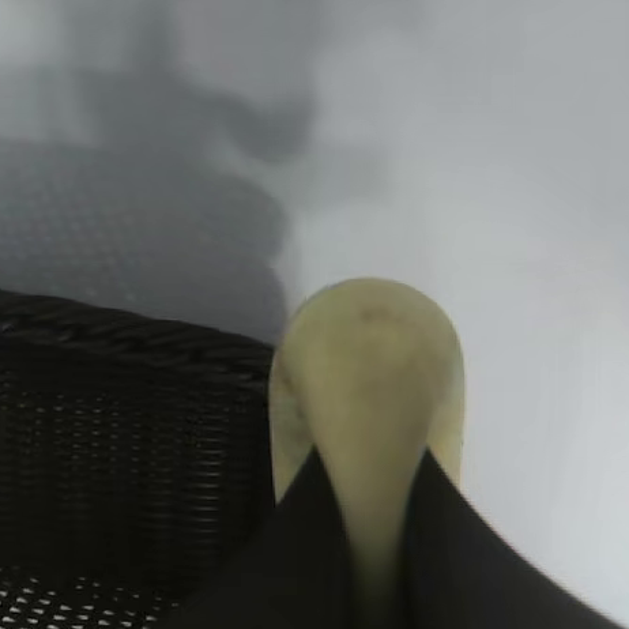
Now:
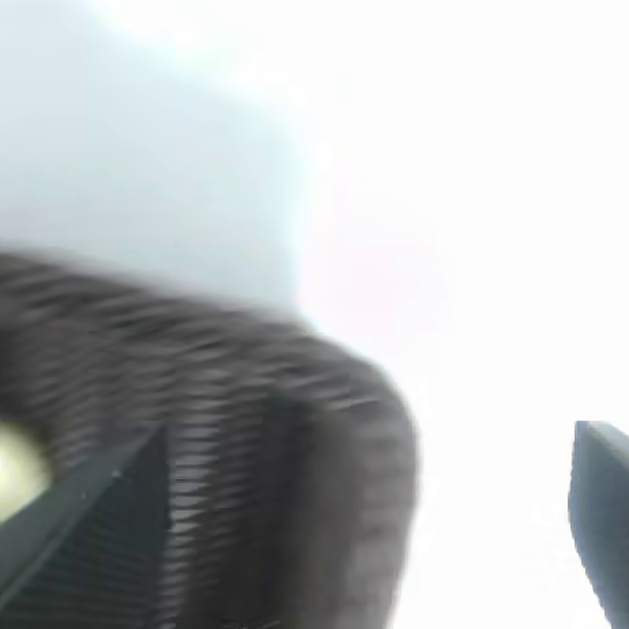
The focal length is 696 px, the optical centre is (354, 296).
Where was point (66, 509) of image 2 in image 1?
on the gripper
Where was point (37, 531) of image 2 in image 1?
on the gripper
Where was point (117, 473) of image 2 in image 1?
on the gripper
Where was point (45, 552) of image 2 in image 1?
on the gripper
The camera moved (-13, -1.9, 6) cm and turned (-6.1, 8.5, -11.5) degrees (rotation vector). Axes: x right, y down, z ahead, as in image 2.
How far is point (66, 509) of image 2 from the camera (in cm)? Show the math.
In image 1: it moves with the camera, so can't triangulate
Depth ≈ 8.9 cm
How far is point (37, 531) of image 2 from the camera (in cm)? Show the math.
In image 1: it moves with the camera, so can't triangulate
Depth ≈ 8.5 cm
